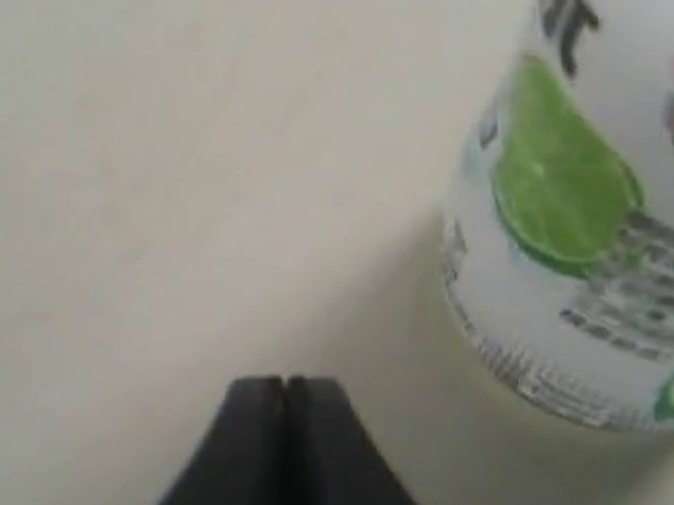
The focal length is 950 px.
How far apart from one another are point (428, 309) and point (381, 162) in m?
0.04

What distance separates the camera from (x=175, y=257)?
0.737 feet

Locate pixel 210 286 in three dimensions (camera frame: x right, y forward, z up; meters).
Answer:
(-0.029, 0.222, -0.008)

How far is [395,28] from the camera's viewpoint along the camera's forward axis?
250 millimetres

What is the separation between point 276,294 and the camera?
8.70 inches

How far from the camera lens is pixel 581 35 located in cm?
11.9

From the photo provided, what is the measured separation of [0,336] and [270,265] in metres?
0.06

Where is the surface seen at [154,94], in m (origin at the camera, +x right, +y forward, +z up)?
(-0.047, 0.242, 0.041)

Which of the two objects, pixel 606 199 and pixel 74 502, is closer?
pixel 606 199

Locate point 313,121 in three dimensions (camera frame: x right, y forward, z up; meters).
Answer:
(-0.006, 0.239, 0.033)

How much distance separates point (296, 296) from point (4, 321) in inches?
2.65

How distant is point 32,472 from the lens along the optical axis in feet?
0.67

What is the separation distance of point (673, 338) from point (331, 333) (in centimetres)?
8.1

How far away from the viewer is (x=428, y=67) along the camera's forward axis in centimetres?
24.6

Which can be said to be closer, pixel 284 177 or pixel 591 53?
pixel 591 53

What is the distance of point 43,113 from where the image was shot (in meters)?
0.24

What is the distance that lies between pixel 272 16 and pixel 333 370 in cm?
9.8

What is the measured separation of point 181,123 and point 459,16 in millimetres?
79

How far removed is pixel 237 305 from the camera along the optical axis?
0.721 feet

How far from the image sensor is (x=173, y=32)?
25.0 cm

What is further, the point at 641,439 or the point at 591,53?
the point at 641,439
